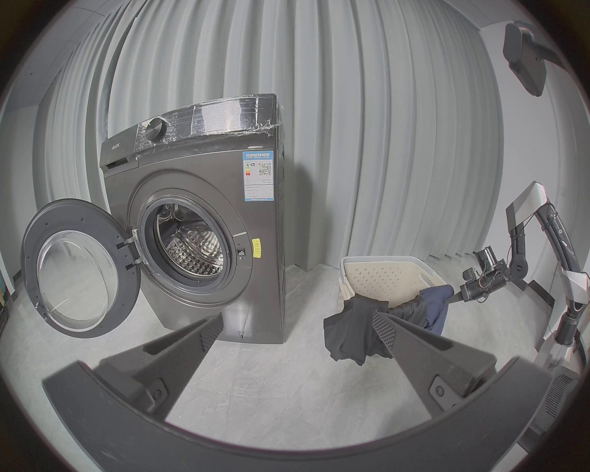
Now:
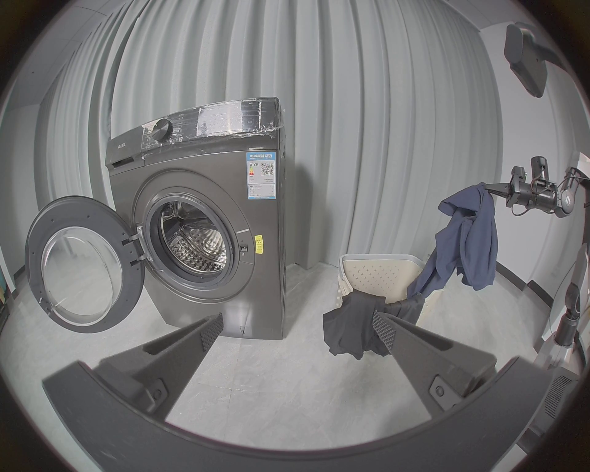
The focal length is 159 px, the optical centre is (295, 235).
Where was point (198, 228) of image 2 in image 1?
[195, 230]
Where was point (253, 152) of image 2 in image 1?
[250, 152]
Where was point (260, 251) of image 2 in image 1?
[258, 255]
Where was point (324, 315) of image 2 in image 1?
[326, 320]
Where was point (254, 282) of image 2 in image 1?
[252, 286]
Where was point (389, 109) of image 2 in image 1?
[390, 108]
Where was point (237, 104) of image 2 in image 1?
[233, 101]
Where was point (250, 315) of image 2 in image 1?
[249, 318]
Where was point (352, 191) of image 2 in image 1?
[352, 192]
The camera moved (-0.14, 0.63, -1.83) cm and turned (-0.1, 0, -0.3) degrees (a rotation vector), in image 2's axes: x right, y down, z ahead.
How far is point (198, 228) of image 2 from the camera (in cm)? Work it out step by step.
Same point in image 1: (195, 230)
Lens distortion: too large to triangulate
Depth ≈ 72.2 cm
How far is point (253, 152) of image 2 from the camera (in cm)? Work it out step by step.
Same point in image 1: (250, 152)
Lens distortion: too large to triangulate
Depth ≈ 32.7 cm
